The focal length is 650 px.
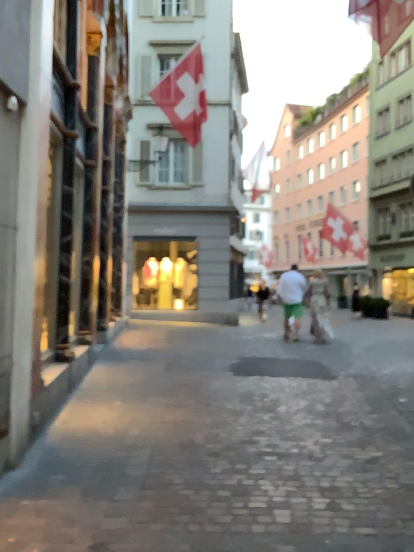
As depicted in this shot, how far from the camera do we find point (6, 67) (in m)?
4.19

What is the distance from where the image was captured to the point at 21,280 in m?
4.44

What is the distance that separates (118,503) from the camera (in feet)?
12.6

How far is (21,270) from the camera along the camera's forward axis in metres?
4.42

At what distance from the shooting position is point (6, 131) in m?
4.21

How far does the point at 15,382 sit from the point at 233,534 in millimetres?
1892

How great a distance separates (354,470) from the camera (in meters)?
4.53

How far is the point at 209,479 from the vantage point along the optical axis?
431cm

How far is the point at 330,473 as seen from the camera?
14.6ft

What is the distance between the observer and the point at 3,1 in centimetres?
410

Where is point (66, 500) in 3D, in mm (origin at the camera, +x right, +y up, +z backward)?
(-817, -1307, -3875)

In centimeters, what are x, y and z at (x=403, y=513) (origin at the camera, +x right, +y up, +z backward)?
(109, -131, -379)

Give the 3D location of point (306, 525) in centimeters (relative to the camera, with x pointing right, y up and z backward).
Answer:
(52, -131, -358)
